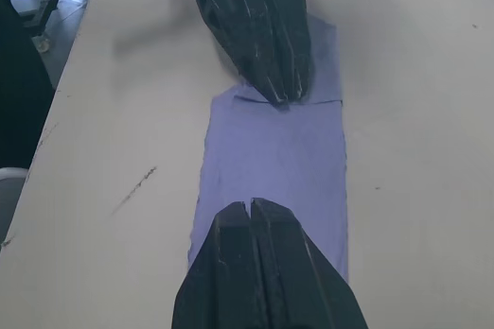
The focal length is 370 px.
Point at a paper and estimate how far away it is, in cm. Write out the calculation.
Pixel: (282, 156)
Opposite edges: (207, 136), (344, 149)
Size in the image = √((344 − 207)² + (149 − 136)²) = 138 px
Actual size ≈ 4.2 cm
Distance from the camera = focal length × actual size ÷ size in the image = 370 × 4.2 ÷ 138 = 11.3 cm
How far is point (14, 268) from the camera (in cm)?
10.0
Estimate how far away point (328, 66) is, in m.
0.130
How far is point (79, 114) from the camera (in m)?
0.133
